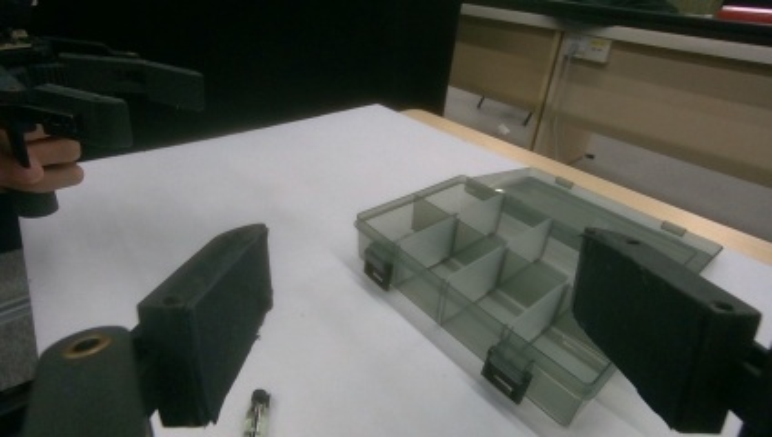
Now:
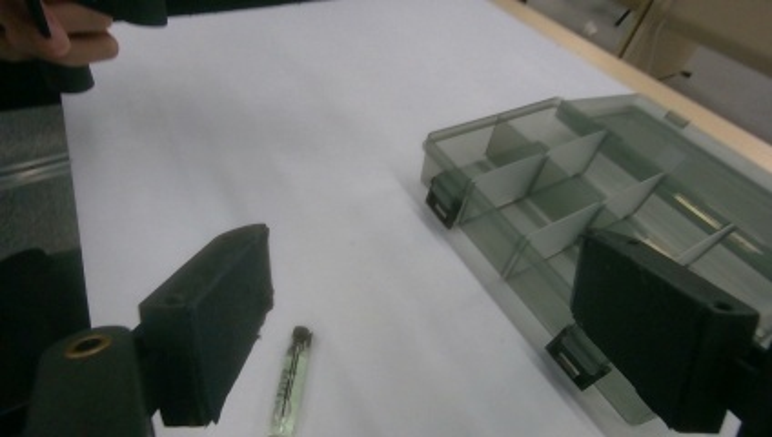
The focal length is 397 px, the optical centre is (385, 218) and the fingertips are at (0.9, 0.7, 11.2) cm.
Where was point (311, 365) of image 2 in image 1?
[270, 423]
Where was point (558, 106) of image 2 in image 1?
[465, 182]
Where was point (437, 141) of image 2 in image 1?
[366, 219]
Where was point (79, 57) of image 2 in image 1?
[48, 184]
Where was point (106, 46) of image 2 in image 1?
[74, 174]
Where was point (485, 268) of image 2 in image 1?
[422, 318]
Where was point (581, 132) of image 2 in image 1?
[485, 198]
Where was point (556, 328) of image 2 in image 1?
[487, 355]
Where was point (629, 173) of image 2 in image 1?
[530, 226]
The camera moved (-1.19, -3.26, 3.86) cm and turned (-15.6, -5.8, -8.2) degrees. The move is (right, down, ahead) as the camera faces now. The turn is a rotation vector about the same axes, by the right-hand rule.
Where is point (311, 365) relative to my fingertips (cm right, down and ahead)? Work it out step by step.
Match in image 1: (270, 423)
Lens distortion: small
Corrected for the turn = (270, 423) rotated by (15.6, 5.8, 8.2) degrees = (303, 284)
Parallax in y = 284 - 365 = -81 px
Pixels from centre = 284 - 218 = 66 px
Depth = (focal length * move down - pixels from centre * move ahead) / parallax = (397 * (-3.26) - 66 * 3.86) / (-81) = (-1294.22 - 254.76) / (-81) = -1548.98 / (-81) = 19.1 cm
Right of the camera = (x - centre x) * depth / focal length = (311 - 385) * 19.1 / 397 = -3.6 cm
Down from the camera = (y - centre y) * depth / focal length = (365 - 218) * 19.1 / 397 = 7.1 cm
Offset = (right, down, depth) - fingertips = (-3.6, 7.1, 19.1) - (0.9, 0.7, 11.2) = (-4.5, 6.4, 7.9) cm
Between the fingers? no
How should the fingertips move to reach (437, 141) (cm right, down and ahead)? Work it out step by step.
Match in image 1: (366, 219)
Lens distortion: small
Corrected for the turn = (366, 219) rotated by (15.6, 5.8, 8.2) degrees = (414, 109)
Parallax in y = 109 - 141 = -32 px
Pixels from centre = 109 - 218 = -109 px
Depth = (focal length * move down - pixels from centre * move ahead) / parallax = (397 * (-3.26) - (-109) * 3.86) / (-32) = (-1294.22 - (-420.74)) / (-32) = -873.48 / (-32) = 27.3 cm
Right of the camera = (x - centre x) * depth / focal length = (437 - 385) * 27.3 / 397 = 3.6 cm
Down from the camera = (y - centre y) * depth / focal length = (141 - 218) * 27.3 / 397 = -5.3 cm
Offset = (right, down, depth) - fingertips = (3.6, -5.3, 27.3) - (0.9, 0.7, 11.2) = (2.7, -6.0, 16.1) cm
Between the fingers? no
